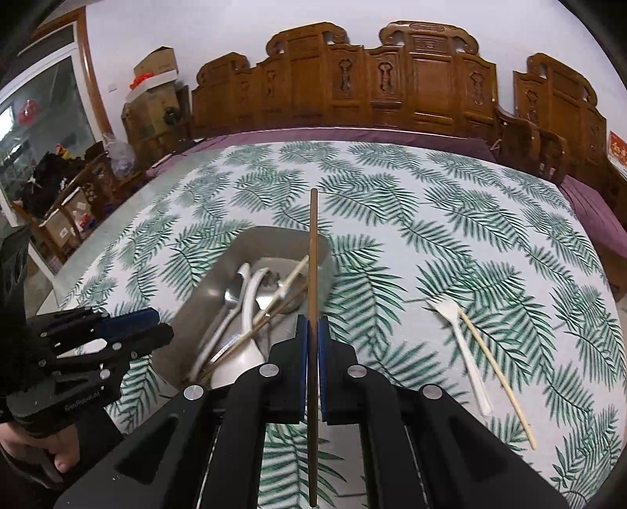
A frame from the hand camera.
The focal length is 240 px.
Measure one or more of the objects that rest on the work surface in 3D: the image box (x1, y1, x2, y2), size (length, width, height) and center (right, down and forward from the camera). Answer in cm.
- white plastic fork: [427, 297, 493, 417], [14.1, 2.0, 2.2], [14.8, 9.1, 18.4] cm

